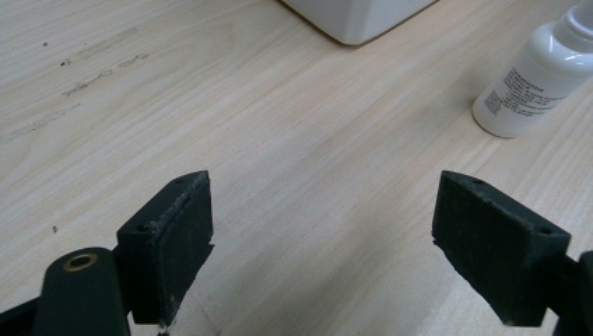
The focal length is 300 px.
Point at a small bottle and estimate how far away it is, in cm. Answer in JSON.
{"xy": [550, 67], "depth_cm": 12.9}
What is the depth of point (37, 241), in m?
0.134
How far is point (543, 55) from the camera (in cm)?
12.9
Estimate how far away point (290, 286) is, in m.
0.129
